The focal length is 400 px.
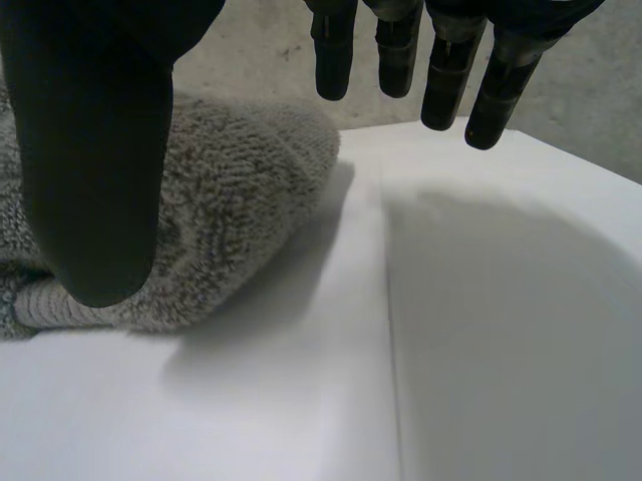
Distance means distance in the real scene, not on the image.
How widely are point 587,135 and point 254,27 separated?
45.9cm

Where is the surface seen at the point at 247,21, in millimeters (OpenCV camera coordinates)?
(-91, -279, 507)

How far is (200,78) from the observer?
54.4cm

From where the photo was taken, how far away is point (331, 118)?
54.5 centimetres

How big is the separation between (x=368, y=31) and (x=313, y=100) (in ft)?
0.361

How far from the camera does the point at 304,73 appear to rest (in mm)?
525

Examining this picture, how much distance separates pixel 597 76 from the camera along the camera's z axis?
19.12 inches

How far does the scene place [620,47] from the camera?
47.1 cm

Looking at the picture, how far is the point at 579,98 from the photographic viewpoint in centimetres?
49.8

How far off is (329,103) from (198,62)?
0.188 m

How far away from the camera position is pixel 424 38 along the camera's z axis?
1.611 feet

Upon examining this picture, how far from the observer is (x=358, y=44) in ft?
1.652

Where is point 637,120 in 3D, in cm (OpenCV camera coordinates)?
(41.0, -14.9, 50.1)

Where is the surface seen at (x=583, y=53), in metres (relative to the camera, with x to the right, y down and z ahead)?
(0.325, -0.225, 0.478)

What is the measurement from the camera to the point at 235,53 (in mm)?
525

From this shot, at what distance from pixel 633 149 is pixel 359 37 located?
38.9cm
